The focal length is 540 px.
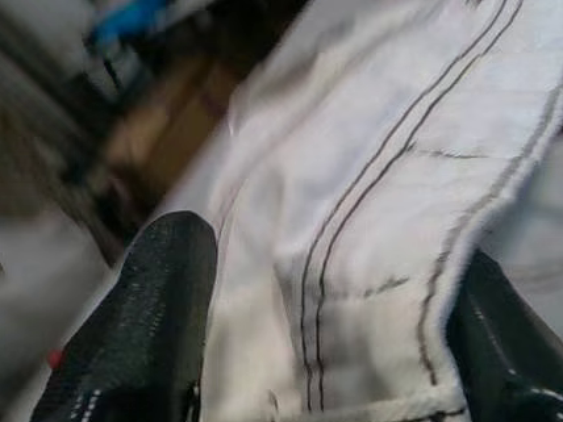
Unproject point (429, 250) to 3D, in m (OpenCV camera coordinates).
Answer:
(0.021, 0.005, 0.076)

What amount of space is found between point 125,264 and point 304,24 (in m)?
0.68

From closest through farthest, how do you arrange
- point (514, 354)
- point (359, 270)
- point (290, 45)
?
point (514, 354) → point (359, 270) → point (290, 45)

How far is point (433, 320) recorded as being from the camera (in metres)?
0.07

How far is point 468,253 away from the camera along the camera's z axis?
0.07 m

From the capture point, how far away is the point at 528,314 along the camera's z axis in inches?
2.56

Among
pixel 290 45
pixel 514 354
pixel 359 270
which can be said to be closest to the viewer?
pixel 514 354

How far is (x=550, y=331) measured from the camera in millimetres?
65

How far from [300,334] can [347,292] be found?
1.0cm

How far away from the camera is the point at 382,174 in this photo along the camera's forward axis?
10.6cm

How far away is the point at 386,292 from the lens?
0.08 m

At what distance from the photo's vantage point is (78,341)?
0.216 ft

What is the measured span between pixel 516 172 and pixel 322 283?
0.04 metres

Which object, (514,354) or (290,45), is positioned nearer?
(514,354)

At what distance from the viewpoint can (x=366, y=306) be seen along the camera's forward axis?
0.08 meters

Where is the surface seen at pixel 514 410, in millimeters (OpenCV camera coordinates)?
(25, 21, 58)

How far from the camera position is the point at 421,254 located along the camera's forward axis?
0.251 ft

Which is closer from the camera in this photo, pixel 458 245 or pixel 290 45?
pixel 458 245

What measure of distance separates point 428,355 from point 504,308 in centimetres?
1.1

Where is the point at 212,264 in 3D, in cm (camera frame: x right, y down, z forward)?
(-1.4, 1.1, 10.7)

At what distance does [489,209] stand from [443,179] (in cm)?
1.7
